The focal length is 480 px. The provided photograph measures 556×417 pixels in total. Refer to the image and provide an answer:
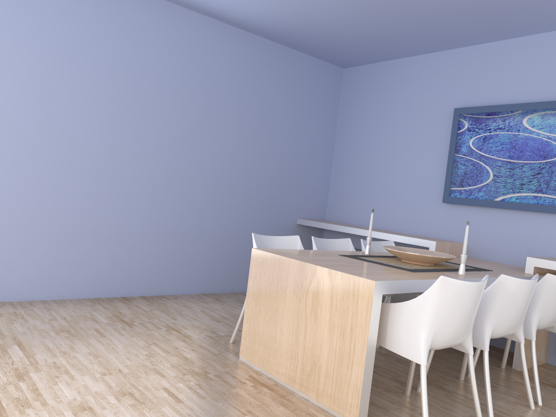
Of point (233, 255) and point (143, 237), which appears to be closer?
point (143, 237)

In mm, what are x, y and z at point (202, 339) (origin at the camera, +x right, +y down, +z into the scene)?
(-532, 924, 3407)

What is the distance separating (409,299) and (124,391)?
314 centimetres

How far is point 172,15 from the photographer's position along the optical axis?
173 inches

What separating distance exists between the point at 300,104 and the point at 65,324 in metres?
3.36

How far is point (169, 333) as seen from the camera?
11.3 ft

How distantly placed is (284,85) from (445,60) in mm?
1672

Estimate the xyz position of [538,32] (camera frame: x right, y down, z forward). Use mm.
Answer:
(2201, -1482, 4062)

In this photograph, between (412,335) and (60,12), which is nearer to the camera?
(412,335)

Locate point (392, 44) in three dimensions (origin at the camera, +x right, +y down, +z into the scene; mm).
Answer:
(1136, -1625, 4764)

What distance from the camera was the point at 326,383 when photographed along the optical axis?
2.49m

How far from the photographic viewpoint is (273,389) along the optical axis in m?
2.67

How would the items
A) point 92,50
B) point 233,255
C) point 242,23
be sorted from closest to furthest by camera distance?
point 92,50
point 242,23
point 233,255

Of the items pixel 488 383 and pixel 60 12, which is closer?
pixel 488 383

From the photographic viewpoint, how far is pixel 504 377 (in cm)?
335

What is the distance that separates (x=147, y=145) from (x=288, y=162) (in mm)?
1674

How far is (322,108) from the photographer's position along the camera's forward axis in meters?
5.67

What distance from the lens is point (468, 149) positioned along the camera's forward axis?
14.5 ft

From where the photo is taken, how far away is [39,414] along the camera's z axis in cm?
210

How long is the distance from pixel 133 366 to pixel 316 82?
153 inches

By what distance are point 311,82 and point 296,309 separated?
11.4ft

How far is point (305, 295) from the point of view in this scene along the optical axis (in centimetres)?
265

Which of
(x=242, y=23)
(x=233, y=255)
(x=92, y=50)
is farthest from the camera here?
(x=233, y=255)
